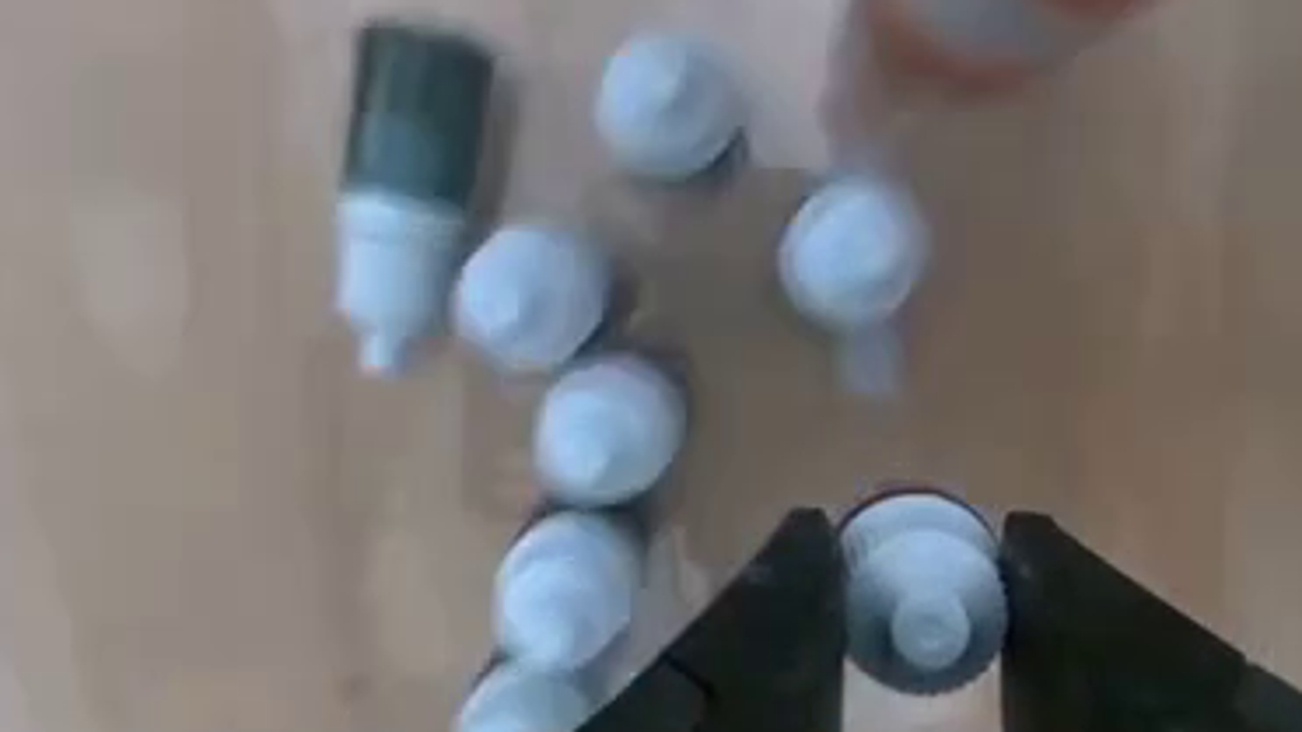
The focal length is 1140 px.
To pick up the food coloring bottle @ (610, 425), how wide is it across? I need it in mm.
roughly 19 millimetres
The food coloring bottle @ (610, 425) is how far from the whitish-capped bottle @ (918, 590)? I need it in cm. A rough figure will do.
Approximately 6 centimetres.
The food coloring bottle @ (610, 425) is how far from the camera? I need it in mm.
Approximately 146 millimetres.
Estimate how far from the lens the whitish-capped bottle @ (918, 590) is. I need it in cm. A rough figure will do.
The camera is 9 centimetres from the whitish-capped bottle @ (918, 590).
